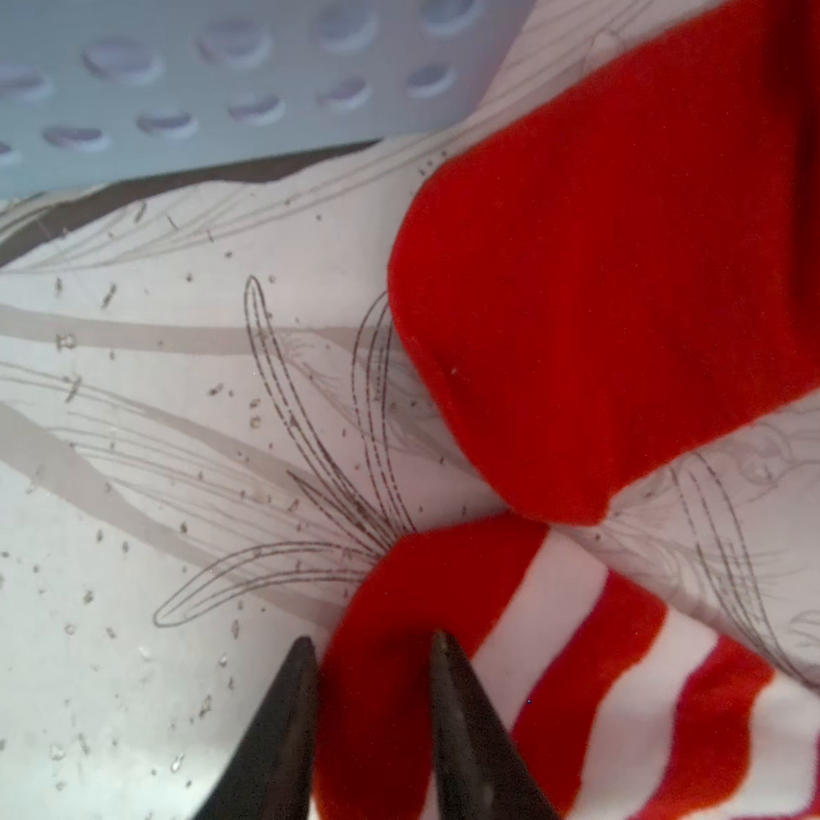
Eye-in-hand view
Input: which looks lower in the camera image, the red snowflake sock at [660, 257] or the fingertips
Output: the fingertips
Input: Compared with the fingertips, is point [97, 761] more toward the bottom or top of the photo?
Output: bottom
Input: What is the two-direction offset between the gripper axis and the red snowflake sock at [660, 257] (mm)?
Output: right 61 millimetres / up 70 millimetres
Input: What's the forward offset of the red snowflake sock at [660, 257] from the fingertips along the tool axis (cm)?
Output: 3.9 centimetres
